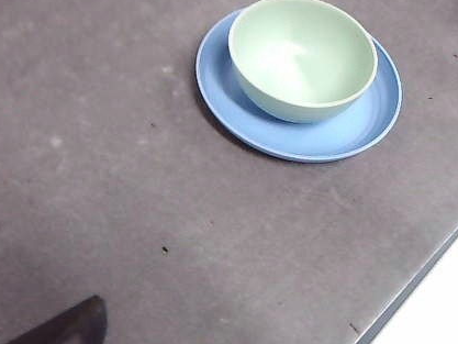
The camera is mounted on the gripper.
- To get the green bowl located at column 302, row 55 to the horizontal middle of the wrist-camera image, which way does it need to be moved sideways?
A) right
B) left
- B
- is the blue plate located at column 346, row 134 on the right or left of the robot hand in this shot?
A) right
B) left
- A
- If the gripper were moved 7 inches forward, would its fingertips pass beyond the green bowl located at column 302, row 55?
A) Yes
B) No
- B
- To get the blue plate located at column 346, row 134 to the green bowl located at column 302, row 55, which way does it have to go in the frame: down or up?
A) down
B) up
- B
